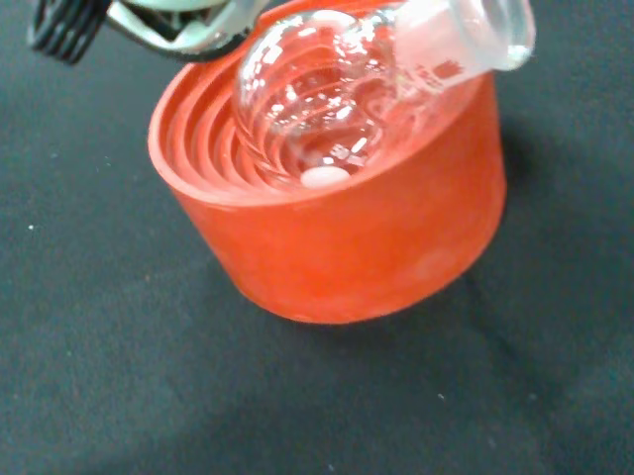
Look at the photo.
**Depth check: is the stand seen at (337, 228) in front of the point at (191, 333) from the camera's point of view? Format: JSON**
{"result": true}

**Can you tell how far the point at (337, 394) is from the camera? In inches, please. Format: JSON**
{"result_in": 6.1}

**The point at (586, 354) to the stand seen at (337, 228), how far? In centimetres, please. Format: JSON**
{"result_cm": 6.6}

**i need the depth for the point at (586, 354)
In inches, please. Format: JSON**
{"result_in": 5.7}

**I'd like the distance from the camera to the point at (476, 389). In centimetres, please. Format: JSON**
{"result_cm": 14.6}

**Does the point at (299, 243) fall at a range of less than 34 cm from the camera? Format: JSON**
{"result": true}

